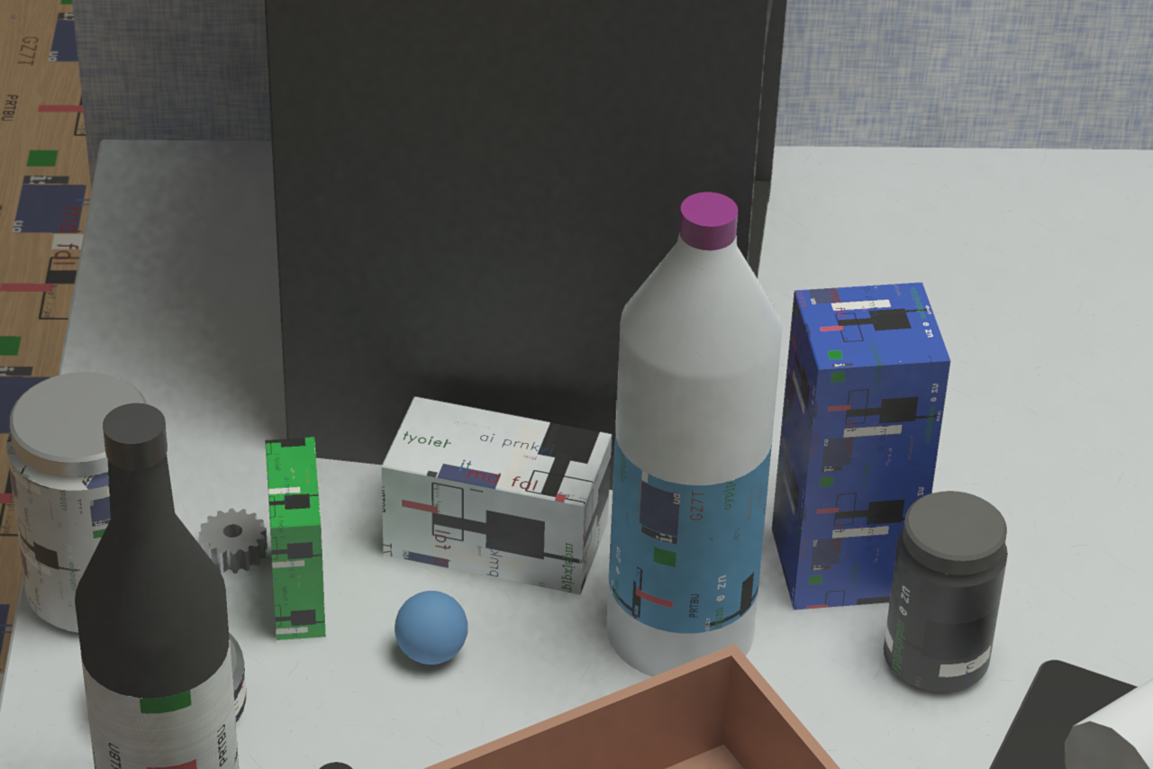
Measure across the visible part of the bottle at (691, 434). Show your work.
True size ≈ 8.6 cm
Edge pixels: (616, 431), (772, 439)
Size in pixels = √((772 - 616)² + (439 - 431)²) = 156 px
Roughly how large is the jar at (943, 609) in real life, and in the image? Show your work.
True size ≈ 11.9 cm
Edge pixels: (932, 691), (960, 492)
Size in pixels = √((960 - 932)² + (691 - 492)²) = 201 px
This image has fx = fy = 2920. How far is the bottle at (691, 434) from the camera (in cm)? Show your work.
Distance = focal length · true size / size in pixels = 2920 · 8.6 / 156 = 161.0 cm
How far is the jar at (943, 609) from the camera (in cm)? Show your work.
Distance = focal length · true size / size in pixels = 2920 · 11.9 / 201 = 172.9 cm
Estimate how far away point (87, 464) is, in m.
1.63
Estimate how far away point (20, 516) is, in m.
1.67
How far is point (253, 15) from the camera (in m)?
2.03
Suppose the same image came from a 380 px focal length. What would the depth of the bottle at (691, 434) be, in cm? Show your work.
Distance = focal length · true size / size in pixels = 380 · 8.6 / 156 = 20.9 cm
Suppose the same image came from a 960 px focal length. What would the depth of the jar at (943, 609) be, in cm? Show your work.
Distance = focal length · true size / size in pixels = 960 · 11.9 / 201 = 56.8 cm
